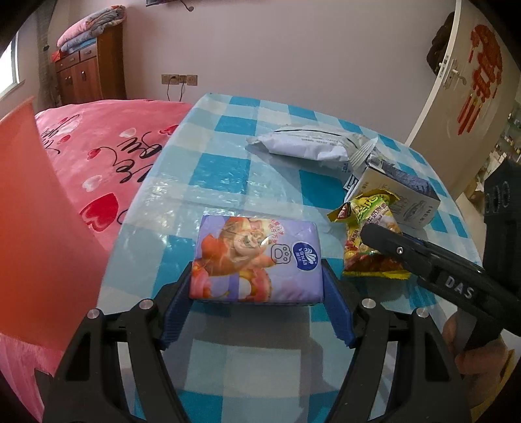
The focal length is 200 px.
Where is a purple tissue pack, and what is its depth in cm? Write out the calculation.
Pixel: (257, 257)
Edges: (194, 257), (320, 263)
Apparent size = sqrt((320 - 194)^2 + (263 - 257)^2) = 126 px
Physical size: about 6.9 cm
Distance from the camera = focal length * physical size / apparent size = 200 * 6.9 / 126 = 11.0 cm
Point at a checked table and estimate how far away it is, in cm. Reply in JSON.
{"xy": [228, 182], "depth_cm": 19.2}
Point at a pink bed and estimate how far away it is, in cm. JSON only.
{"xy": [107, 156], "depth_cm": 35.6}
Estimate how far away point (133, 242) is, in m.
0.132
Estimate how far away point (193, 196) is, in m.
0.173
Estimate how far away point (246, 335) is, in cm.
11.1
